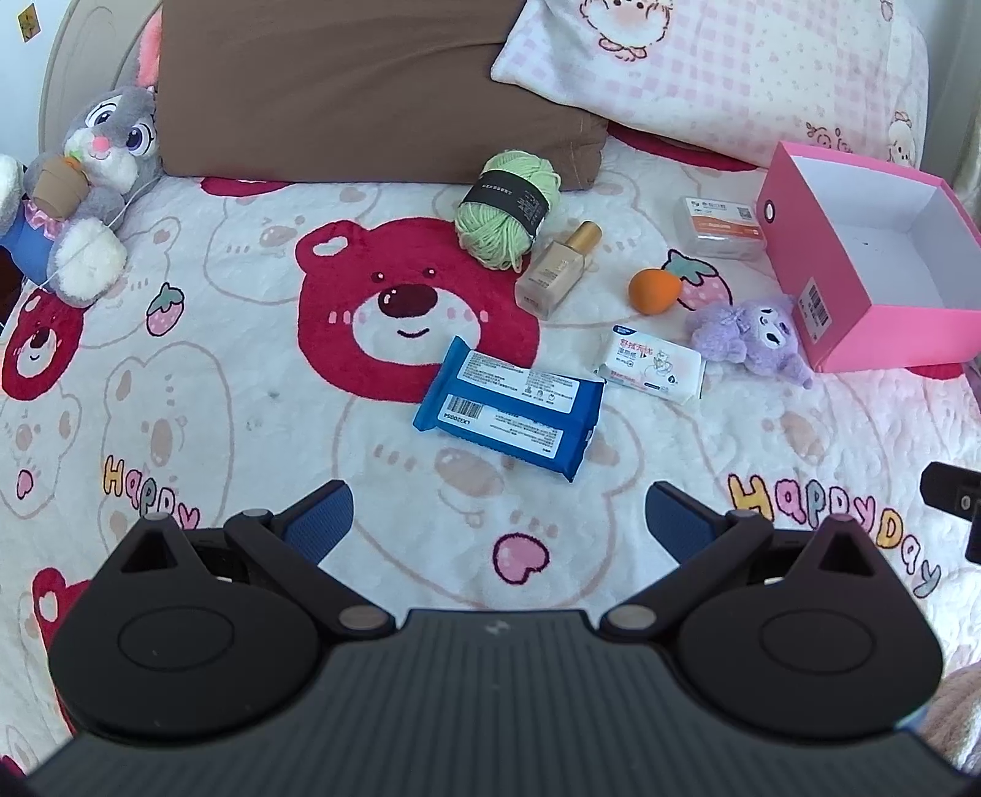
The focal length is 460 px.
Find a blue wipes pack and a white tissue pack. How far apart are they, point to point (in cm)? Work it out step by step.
Blue wipes pack: pixel (507, 406), depth ≈ 33.8 cm
White tissue pack: pixel (650, 363), depth ≈ 34.5 cm
Offset in the image plane ≈ 11.7 cm
Depth offset = 34.5 − 33.8 = 0.7 cm
Total distance = √(offset in the image plane² + depth offset²) = √(11.7² + 0.7²) = 11.7 cm
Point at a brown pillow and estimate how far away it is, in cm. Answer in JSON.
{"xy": [368, 86], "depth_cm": 41.8}
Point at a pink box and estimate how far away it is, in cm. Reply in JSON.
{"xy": [797, 289], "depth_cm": 35.8}
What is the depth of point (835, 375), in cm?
34.0
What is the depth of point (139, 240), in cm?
48.8
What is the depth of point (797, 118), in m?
0.407
